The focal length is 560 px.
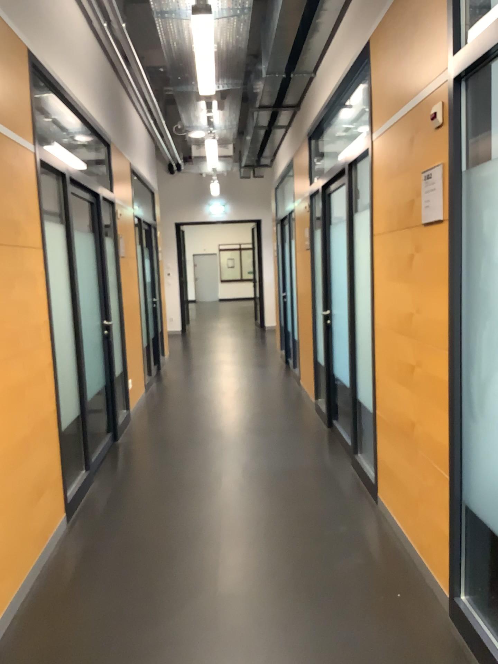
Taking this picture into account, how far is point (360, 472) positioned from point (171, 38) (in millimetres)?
3591

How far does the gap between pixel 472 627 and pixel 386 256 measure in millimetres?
1680

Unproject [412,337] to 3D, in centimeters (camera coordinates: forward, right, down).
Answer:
(252, 73, 3)

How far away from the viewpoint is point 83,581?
2.59 metres

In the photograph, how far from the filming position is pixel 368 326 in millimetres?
3326

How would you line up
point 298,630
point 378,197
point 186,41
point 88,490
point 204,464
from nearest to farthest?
1. point 298,630
2. point 378,197
3. point 88,490
4. point 204,464
5. point 186,41

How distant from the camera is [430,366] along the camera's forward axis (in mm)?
2291

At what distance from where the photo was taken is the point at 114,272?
4.92 meters

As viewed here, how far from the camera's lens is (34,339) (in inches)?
106

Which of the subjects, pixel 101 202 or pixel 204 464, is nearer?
pixel 204 464

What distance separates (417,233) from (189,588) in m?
1.85

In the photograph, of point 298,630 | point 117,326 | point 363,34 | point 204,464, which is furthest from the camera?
point 117,326

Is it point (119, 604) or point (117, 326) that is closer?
point (119, 604)

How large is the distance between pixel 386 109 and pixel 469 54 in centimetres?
93

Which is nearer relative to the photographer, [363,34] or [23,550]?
[23,550]

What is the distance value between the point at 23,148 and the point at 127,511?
208 cm

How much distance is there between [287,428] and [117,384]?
1557 mm

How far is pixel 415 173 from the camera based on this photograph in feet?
7.70

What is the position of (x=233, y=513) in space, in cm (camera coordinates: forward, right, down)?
(323, -10, 106)

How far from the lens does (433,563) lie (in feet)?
7.77

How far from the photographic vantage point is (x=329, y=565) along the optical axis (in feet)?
8.66

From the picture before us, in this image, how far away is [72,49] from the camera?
3.63 m

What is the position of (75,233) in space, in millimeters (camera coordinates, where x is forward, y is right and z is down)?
(3920, -1228, -678)
